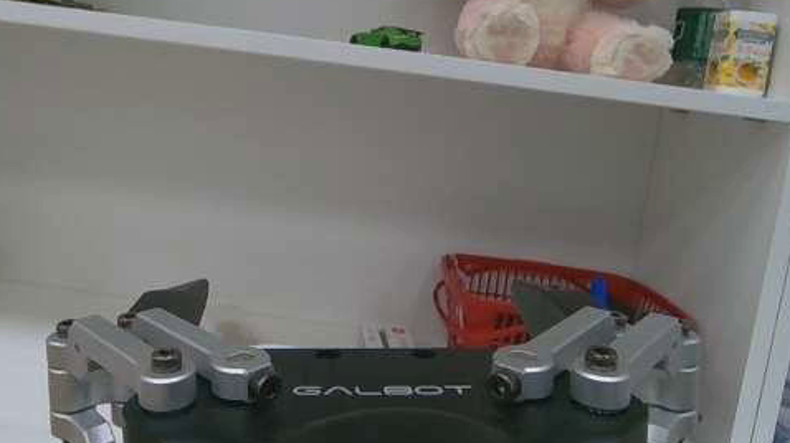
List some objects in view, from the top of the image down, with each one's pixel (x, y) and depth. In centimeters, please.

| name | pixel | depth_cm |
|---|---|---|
| green toy car | [380, 37] | 61.8 |
| yellow white can | [742, 47] | 60.3 |
| red plastic basket | [475, 304] | 65.8 |

